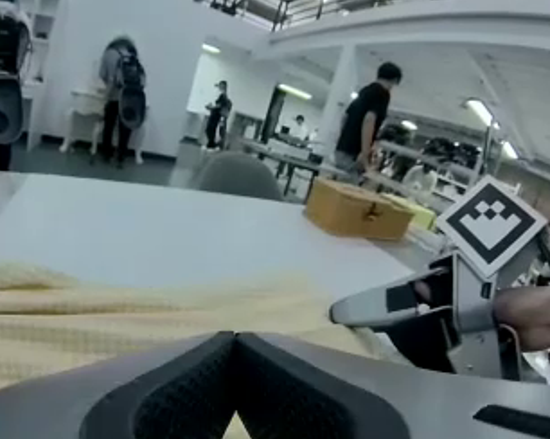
Estimate how far from the lens point (196, 227) is. Write numbers in words. -> forty-three centimetres
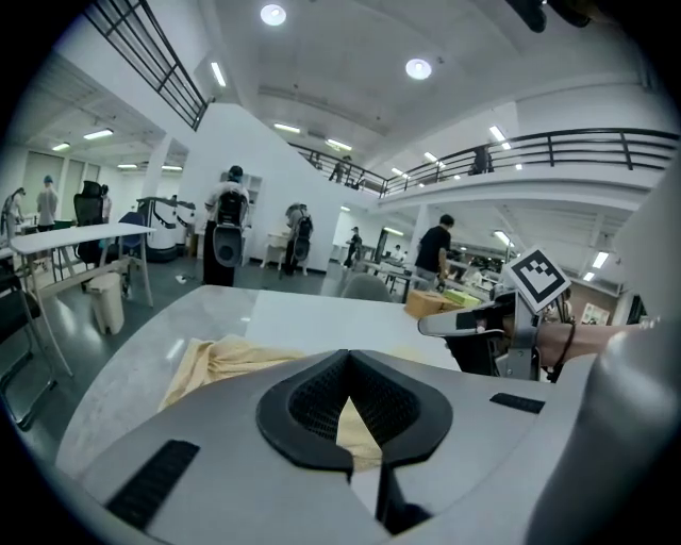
Estimate how far from the lens point (311, 183) is. Write numbers in words. -> three hundred fifty-two centimetres
